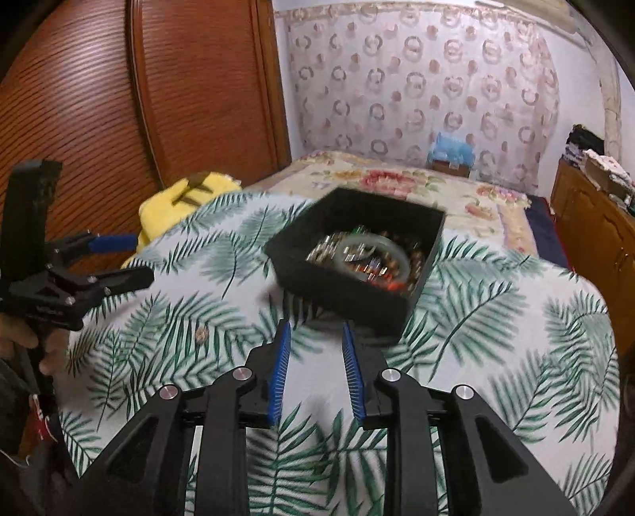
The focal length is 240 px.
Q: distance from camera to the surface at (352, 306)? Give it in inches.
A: 7.4 in or so.
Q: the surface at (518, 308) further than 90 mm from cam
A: yes
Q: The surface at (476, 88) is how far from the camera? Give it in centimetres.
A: I'd estimate 116.3 cm.
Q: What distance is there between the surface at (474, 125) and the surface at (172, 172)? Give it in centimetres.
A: About 202.8 cm, straight-line.
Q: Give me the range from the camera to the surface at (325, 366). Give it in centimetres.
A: I'd estimate 17.6 cm.
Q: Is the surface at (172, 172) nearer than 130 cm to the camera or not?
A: yes
